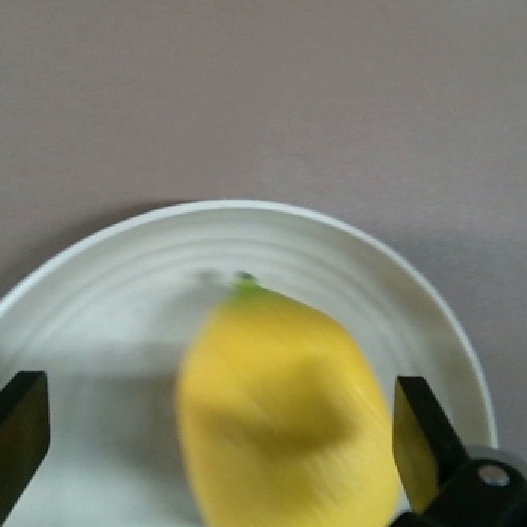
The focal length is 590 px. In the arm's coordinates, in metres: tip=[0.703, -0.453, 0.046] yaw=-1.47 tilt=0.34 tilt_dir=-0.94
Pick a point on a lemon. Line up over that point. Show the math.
Lemon: at (282, 411)
Where the gripper would land: (222, 404)
Error right in the image ≈ 0.014 m
Error up in the image ≈ 0.001 m
Image right, in the arm's axes = (cos(yaw), sin(yaw)) = (cos(-1.47), sin(-1.47)) = (0.101, -0.995)
Image up, in the arm's axes = (-sin(yaw), cos(yaw)) = (0.995, 0.101)
Move = error right * image right + error up * image up = 0.014 * (0.101, -0.995) + 0.001 * (0.995, 0.101) = (0.002, -0.014) m
New position = tip + move = (0.703, -0.453) + (0.002, -0.014) = (0.705, -0.467) m
Distance to move = sqrt(0.002^2 + (-0.014)^2) = 0.014 m
Lined up already (within 0.02 m)? 0.014 < 0.02, so yes
